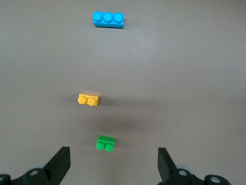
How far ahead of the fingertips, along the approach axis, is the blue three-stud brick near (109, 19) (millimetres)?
300 millimetres

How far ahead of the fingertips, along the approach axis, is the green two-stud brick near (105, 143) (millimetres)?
351 millimetres

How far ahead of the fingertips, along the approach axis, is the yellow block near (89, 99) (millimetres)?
324 millimetres

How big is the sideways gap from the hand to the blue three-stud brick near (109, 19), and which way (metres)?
0.034 metres left

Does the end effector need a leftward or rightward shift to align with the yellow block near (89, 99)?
Left

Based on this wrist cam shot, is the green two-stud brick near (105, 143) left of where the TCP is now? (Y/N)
Y

